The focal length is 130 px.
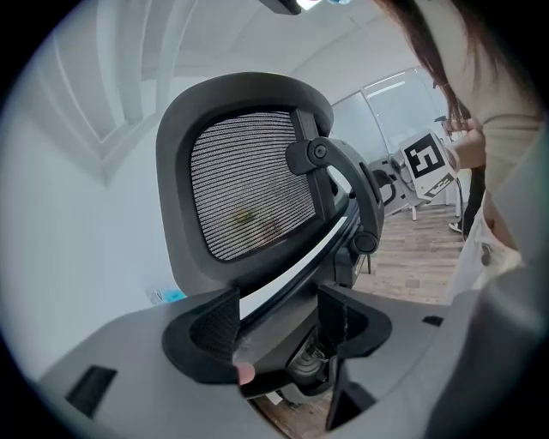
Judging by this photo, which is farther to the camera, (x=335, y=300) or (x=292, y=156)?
(x=292, y=156)

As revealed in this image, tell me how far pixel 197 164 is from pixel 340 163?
0.119 meters

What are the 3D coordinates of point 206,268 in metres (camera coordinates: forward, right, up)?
(0.086, -0.051, -0.036)

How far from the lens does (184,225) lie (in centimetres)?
8.2

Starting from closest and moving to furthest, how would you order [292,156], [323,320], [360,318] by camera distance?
[360,318] → [323,320] → [292,156]

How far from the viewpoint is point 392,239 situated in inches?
53.04

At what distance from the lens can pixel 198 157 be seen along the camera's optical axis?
0.296 ft

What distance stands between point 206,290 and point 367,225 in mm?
145

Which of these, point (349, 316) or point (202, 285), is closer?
point (349, 316)

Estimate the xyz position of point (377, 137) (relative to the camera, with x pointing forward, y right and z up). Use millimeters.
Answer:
(1699, 1796, 1458)

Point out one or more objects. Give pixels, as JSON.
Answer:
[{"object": "chair", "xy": [250, 189]}]

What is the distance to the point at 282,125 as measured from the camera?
114 millimetres

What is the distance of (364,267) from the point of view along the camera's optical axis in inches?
49.76

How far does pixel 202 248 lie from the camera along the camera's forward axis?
0.088 m

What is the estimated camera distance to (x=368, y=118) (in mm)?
1641

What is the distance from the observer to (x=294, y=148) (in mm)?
114

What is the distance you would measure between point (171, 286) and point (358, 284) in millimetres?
1609

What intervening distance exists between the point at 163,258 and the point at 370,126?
3.210 meters
